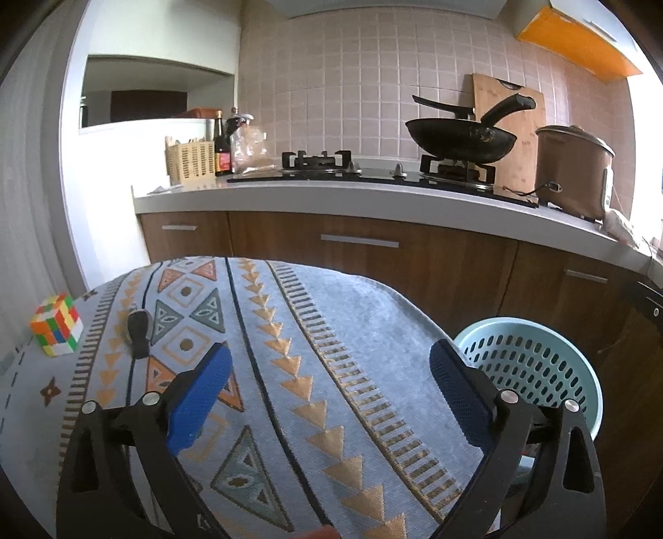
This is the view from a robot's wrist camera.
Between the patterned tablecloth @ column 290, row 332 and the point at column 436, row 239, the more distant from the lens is the point at column 436, row 239.
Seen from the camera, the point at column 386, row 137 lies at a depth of 84.3cm.
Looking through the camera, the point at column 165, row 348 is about 21.5cm away.
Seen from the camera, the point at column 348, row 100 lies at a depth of 81.4cm.
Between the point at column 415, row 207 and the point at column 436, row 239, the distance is 6.9cm.
